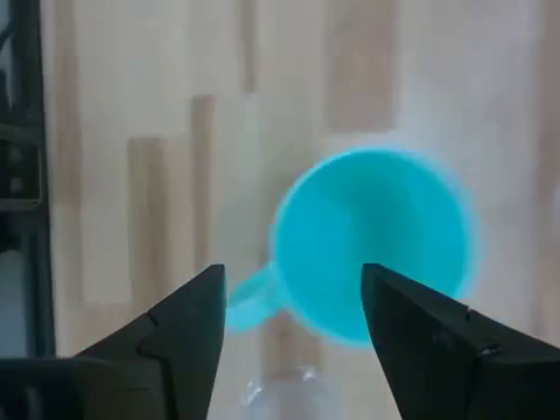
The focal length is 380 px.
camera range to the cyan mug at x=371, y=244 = 7.7 inches
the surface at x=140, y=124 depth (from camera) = 9.8 inches
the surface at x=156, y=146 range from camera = 9.8 inches
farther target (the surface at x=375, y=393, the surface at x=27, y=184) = the surface at x=375, y=393
